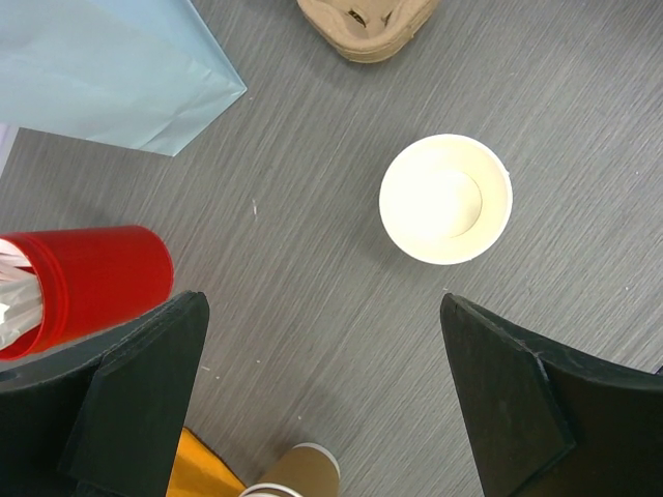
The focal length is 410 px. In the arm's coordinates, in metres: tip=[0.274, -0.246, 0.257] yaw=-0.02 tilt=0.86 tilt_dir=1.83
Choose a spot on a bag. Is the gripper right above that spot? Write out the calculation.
Bag: at (122, 72)
Where the gripper would land: (404, 255)
Offset right in the picture ≈ -0.185 m
Offset up in the picture ≈ 0.138 m
Picture right, in the arm's axes = (cos(yaw), sin(yaw)) = (cos(-0.02), sin(-0.02)) = (1.000, -0.020)
Picture up, in the arm's axes = (-sin(yaw), cos(yaw)) = (0.020, 1.000)
Move = offset right × picture right + offset up × picture up = -0.185 × (1.000, -0.020) + 0.138 × (0.020, 1.000) = (-0.182, 0.142) m
New position = tip + move = (0.274, -0.246) + (-0.182, 0.142) = (0.092, -0.104) m
Length of the move = √((-0.182)² + 0.142²) = 0.231 m
Lined up (within 0.02 m)? 0.231 ≥ 0.02, so no
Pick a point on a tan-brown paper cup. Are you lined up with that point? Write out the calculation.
Tan-brown paper cup: at (307, 471)
Where the gripper would land: (404, 255)
Offset right in the picture ≈ -0.078 m
Offset up in the picture ≈ -0.196 m
Picture right, in the arm's axes = (cos(yaw), sin(yaw)) = (cos(-0.02), sin(-0.02)) = (1.000, -0.020)
Picture up, in the arm's axes = (-sin(yaw), cos(yaw)) = (0.020, 1.000)
Move = offset right × picture right + offset up × picture up = -0.078 × (1.000, -0.020) + (-0.196) × (0.020, 1.000) = (-0.082, -0.194) m
New position = tip + move = (0.274, -0.246) + (-0.082, -0.194) = (0.192, -0.440) m
Length of the move = √((-0.082)² + (-0.194)²) = 0.211 m
Lined up (within 0.02 m)? 0.211 ≥ 0.02, so no
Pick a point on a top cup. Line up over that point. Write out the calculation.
Top cup: at (445, 192)
Where the gripper would land: (404, 255)
Offset right in the picture ≈ 0.038 m
Offset up in the picture ≈ 0.058 m
Picture right, in the arm's axes = (cos(yaw), sin(yaw)) = (cos(-0.02), sin(-0.02)) = (1.000, -0.020)
Picture up, in the arm's axes = (-sin(yaw), cos(yaw)) = (0.020, 1.000)
Move = offset right × picture right + offset up × picture up = 0.038 × (1.000, -0.020) + 0.058 × (0.020, 1.000) = (0.039, 0.057) m
New position = tip + move = (0.274, -0.246) + (0.039, 0.057) = (0.313, -0.189) m
Length of the move = √(0.039² + 0.057²) = 0.069 m
Lined up before the move (within 0.02 m)? 0.069 ≥ 0.02, so no
